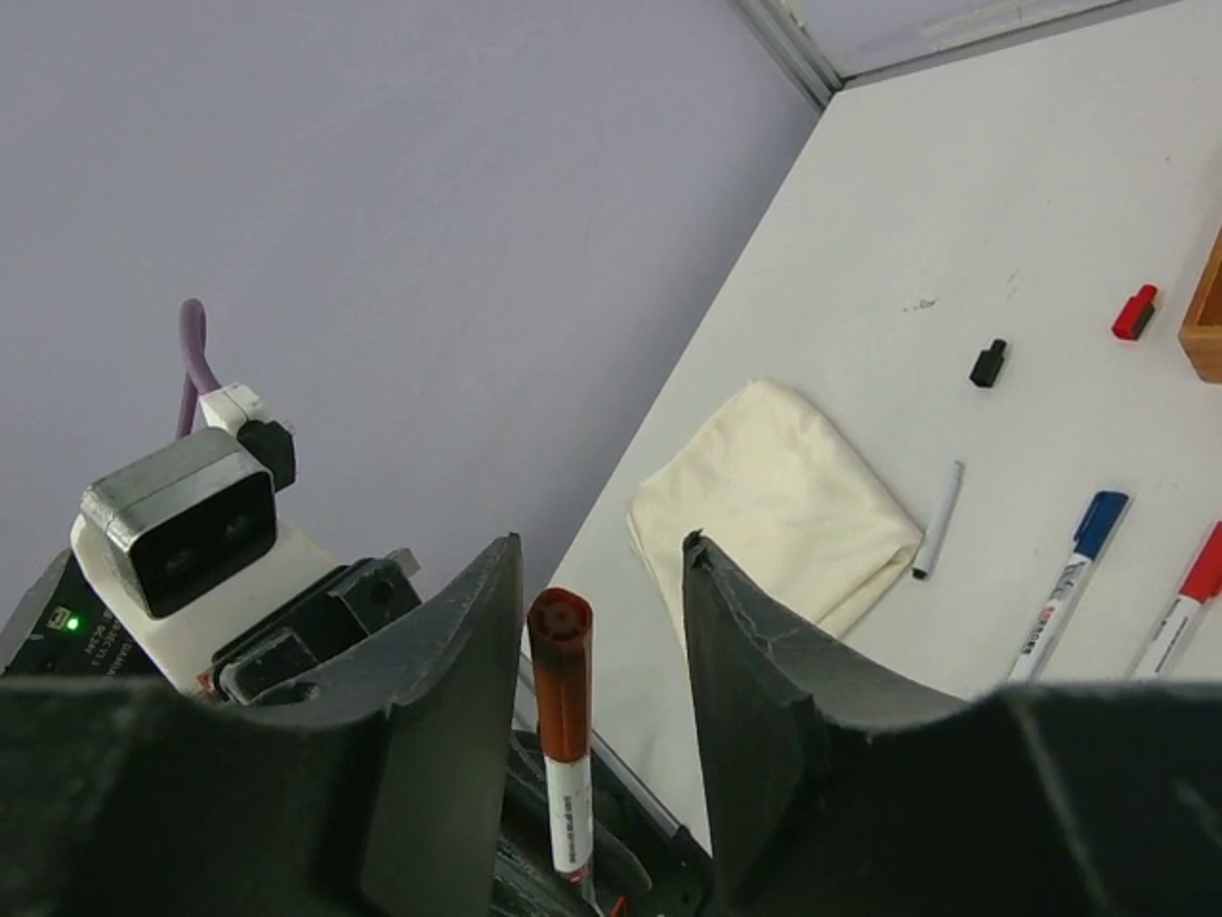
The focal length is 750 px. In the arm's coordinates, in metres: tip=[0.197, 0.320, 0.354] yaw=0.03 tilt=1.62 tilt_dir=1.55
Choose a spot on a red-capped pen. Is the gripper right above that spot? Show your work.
Red-capped pen: at (1203, 583)
Where the gripper would land: (1164, 870)
Offset right in the picture ≈ 0.072 m
Offset up in the picture ≈ 0.108 m
Picture right, in the arm's axes = (cos(yaw), sin(yaw)) = (cos(0.03), sin(0.03)) = (1.000, 0.030)
Picture up, in the arm's axes = (-sin(yaw), cos(yaw)) = (-0.030, 1.000)
Move = offset right × picture right + offset up × picture up = 0.072 × (1.000, 0.030) + 0.108 × (-0.030, 1.000) = (0.069, 0.110) m
New position = tip + move = (0.197, 0.320) + (0.069, 0.110) = (0.266, 0.430) m
Distance to move = √(0.069² + 0.110²) = 0.130 m
Lined up (within 0.02 m)? 0.130 ≥ 0.02, so no
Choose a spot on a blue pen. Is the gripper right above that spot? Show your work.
Blue pen: at (1110, 505)
Where the gripper would land: (1164, 870)
Offset right in the picture ≈ 0.055 m, after correcting for the viewing angle (in raw pixels, the point is left of the landing spot)
Offset up in the picture ≈ 0.166 m
Picture right, in the arm's axes = (cos(yaw), sin(yaw)) = (cos(0.03), sin(0.03)) = (1.000, 0.030)
Picture up, in the arm's axes = (-sin(yaw), cos(yaw)) = (-0.030, 1.000)
Move = offset right × picture right + offset up × picture up = 0.055 × (1.000, 0.030) + 0.166 × (-0.030, 1.000) = (0.050, 0.168) m
New position = tip + move = (0.197, 0.320) + (0.050, 0.168) = (0.247, 0.488) m
Distance to move = √(0.050² + 0.168²) = 0.175 m
Lined up (within 0.02 m)? 0.175 ≥ 0.02, so no
